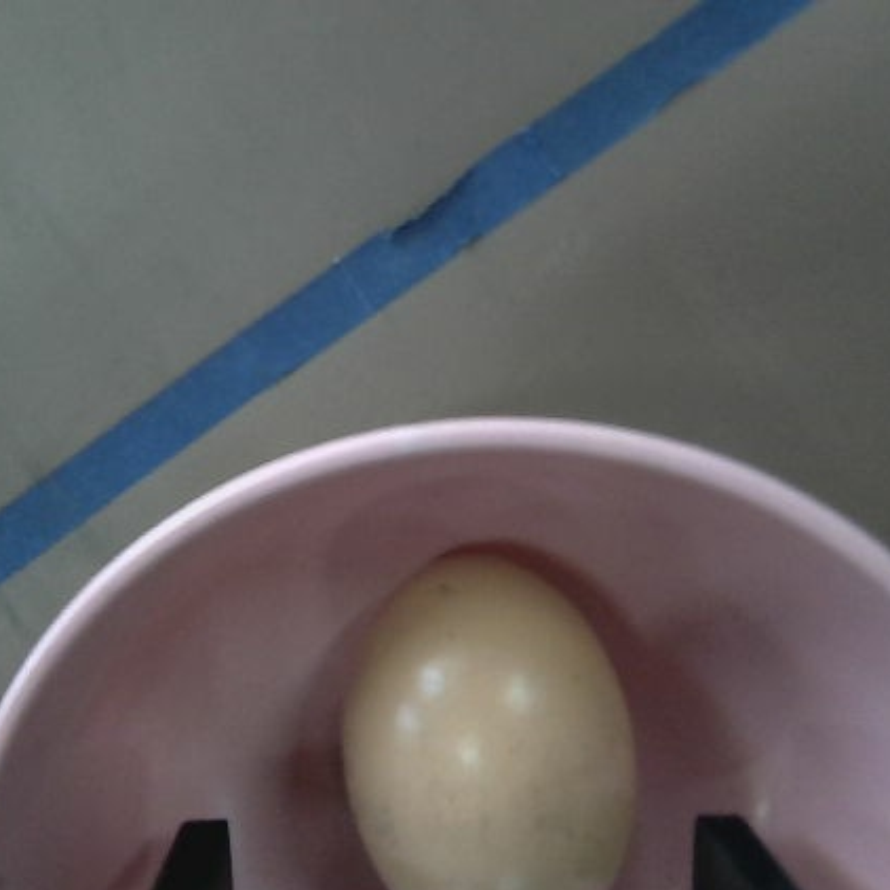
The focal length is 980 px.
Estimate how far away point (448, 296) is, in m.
0.156
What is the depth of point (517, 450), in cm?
10.5
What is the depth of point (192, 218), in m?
0.157
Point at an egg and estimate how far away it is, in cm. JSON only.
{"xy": [488, 743], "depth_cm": 13.3}
